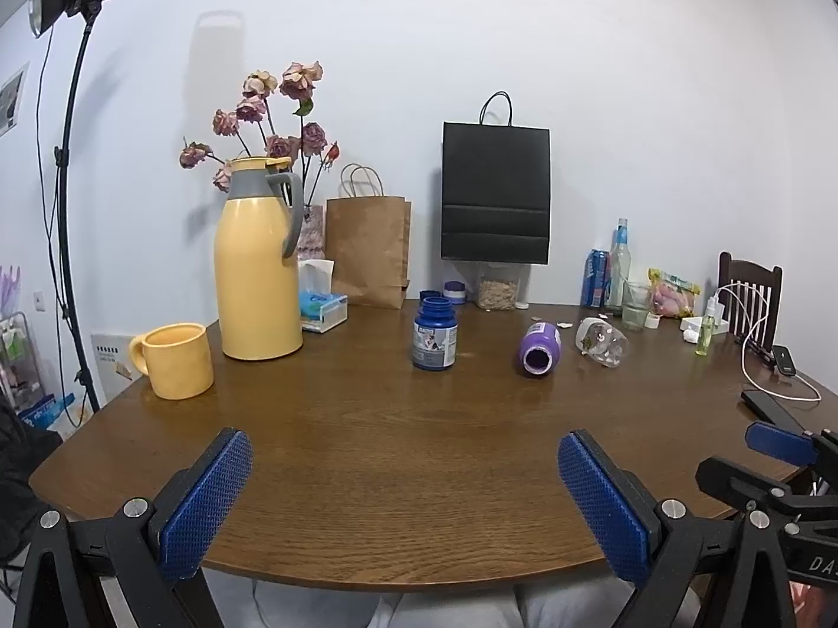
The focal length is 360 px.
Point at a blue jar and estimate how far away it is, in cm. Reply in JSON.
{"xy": [434, 326], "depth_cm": 50.5}
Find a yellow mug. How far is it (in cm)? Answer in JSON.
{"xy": [171, 355], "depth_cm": 38.0}
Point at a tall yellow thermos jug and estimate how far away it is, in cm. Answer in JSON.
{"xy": [257, 230], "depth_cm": 47.6}
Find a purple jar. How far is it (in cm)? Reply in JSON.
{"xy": [539, 352], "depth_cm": 50.5}
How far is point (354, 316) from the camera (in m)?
0.780
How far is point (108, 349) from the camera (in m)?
1.007
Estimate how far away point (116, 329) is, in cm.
98.9
